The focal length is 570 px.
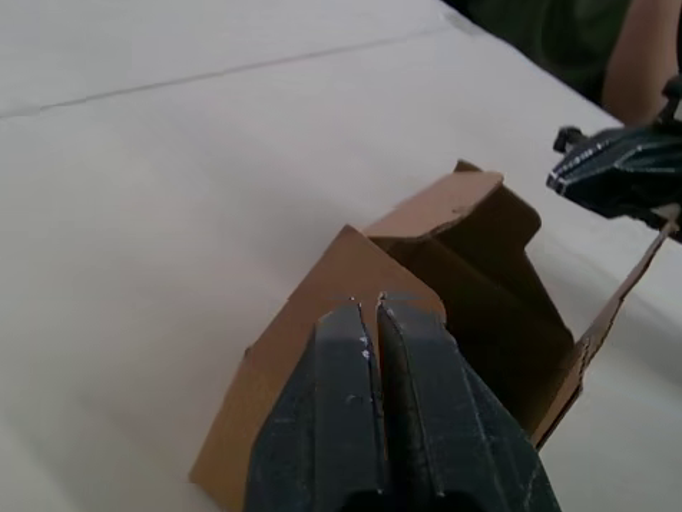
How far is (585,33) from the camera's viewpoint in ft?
2.86

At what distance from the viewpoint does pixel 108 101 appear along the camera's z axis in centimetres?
29.0

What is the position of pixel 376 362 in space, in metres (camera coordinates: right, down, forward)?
(0.005, 0.014, 0.075)

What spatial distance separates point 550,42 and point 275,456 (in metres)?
0.96

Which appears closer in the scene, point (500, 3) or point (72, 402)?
point (72, 402)

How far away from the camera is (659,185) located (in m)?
0.20

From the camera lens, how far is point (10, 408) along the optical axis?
159mm

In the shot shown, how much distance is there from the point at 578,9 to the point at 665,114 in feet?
2.45

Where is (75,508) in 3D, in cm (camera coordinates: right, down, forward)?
(-7.2, 6.8, 14.7)

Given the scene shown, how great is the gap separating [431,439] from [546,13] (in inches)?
38.26

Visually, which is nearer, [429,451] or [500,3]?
[429,451]

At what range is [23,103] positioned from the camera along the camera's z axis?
262 millimetres

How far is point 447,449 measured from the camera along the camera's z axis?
5.9 centimetres

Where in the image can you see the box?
(459, 261)

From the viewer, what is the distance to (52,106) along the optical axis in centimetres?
27.1

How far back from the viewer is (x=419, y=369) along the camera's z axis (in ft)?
0.23

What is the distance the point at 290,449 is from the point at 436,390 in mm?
18
